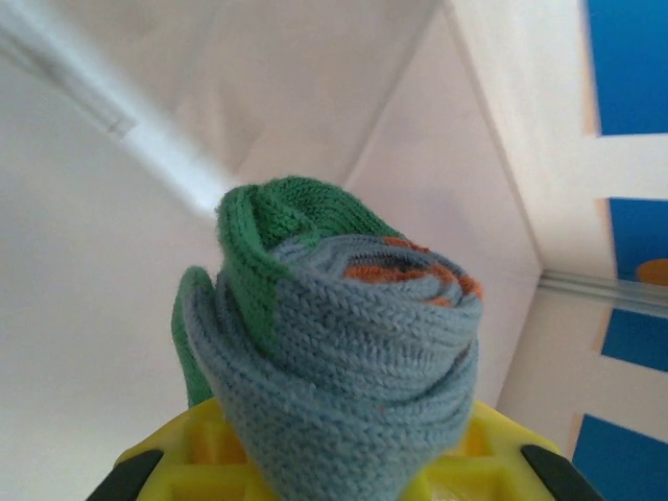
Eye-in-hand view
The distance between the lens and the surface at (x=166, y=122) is 24.3cm.
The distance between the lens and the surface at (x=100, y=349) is 23.3cm.
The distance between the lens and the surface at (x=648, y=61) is 40.5cm.
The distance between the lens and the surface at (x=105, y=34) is 21.3cm.
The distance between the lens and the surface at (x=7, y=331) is 20.0cm.
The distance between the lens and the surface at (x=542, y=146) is 56.5cm.
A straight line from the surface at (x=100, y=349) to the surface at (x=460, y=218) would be 43.5cm long.
